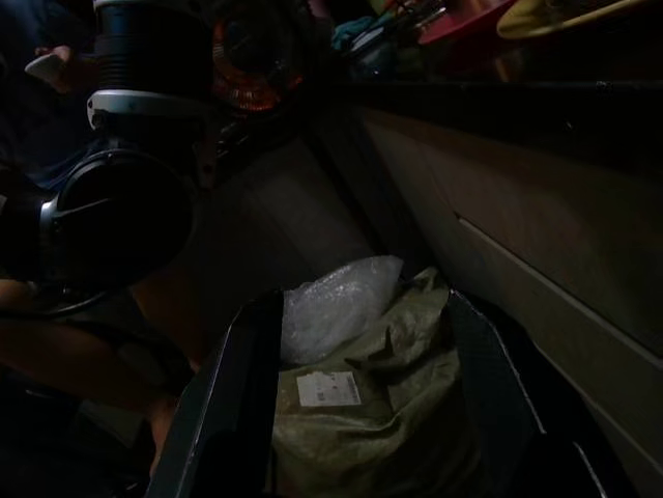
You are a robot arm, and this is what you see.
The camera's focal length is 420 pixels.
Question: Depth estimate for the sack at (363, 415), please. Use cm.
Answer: 75.1 centimetres

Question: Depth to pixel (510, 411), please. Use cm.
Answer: 7.5 centimetres

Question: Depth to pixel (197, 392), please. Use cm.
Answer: 7.3 centimetres

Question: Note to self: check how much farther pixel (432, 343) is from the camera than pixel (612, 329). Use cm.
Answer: 48.2 centimetres

